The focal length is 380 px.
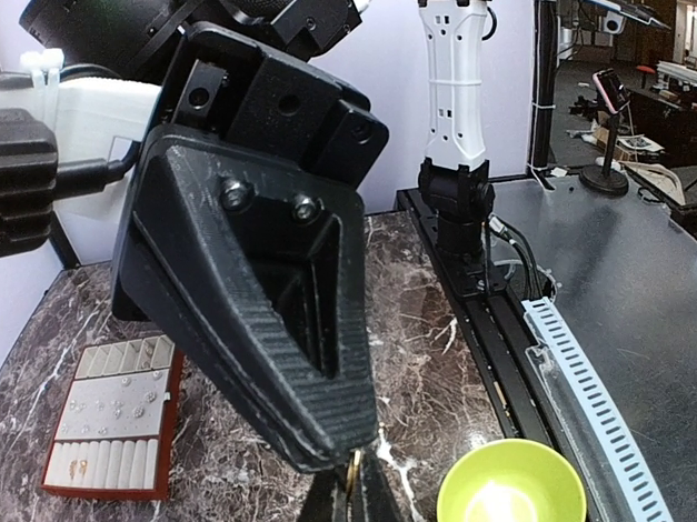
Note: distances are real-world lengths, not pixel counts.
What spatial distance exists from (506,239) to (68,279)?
2.572 ft

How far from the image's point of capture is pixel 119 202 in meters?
0.104

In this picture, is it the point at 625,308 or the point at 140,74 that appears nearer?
the point at 140,74

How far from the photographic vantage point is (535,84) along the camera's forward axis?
0.602 meters

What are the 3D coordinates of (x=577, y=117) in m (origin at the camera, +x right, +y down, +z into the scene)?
(2.471, -1.549, 3.410)

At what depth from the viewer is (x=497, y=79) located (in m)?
0.599

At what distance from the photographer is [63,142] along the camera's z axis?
8.5 cm

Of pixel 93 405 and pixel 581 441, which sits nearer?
pixel 581 441

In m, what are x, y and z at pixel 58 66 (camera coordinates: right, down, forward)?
(-0.079, -0.054, 0.074)

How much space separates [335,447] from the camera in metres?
0.065

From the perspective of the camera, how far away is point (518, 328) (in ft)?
1.358

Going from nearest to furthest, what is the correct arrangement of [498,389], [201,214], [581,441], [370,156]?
[201,214] < [370,156] < [581,441] < [498,389]

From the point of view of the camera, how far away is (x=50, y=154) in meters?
0.067

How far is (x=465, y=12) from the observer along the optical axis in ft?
1.023

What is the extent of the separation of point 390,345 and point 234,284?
362 mm

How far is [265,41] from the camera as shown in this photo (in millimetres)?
160

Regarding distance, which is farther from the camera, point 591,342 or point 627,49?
point 627,49

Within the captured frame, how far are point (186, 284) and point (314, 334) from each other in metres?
0.032

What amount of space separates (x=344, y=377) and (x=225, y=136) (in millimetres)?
70

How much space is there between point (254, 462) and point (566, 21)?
79.9 centimetres

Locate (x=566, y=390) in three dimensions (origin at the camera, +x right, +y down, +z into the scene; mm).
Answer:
(223, 131, 331)

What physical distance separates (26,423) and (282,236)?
1.714 feet

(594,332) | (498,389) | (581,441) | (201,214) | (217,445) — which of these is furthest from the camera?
(594,332)
